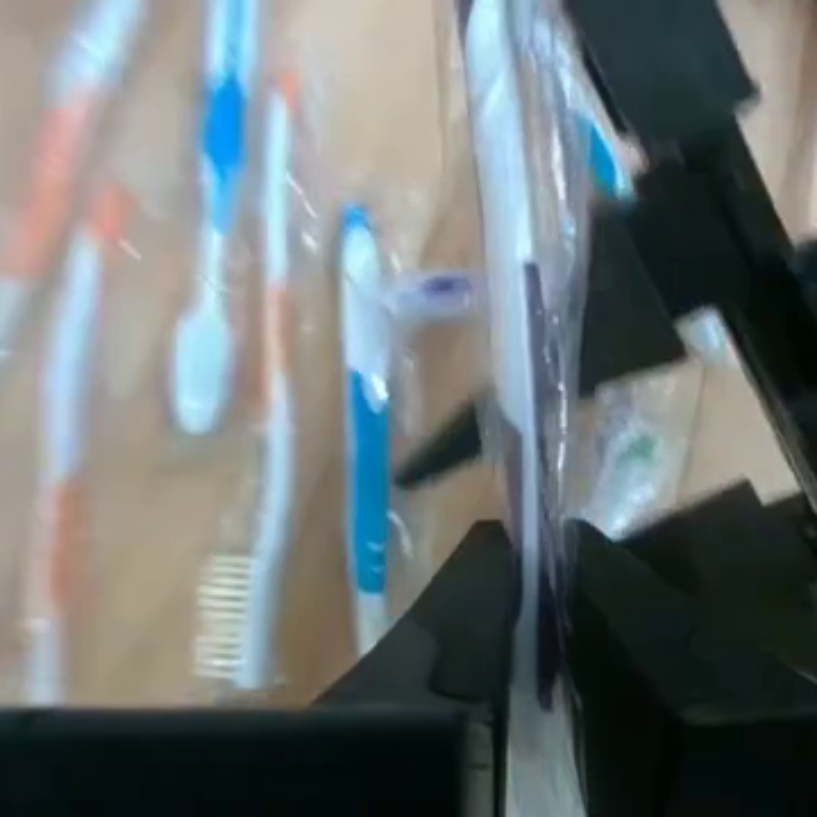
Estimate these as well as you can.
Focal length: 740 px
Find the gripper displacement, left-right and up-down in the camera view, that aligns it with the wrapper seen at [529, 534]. left by 0.3 centimetres / up by 0.8 centimetres
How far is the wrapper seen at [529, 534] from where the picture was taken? 9.5 centimetres
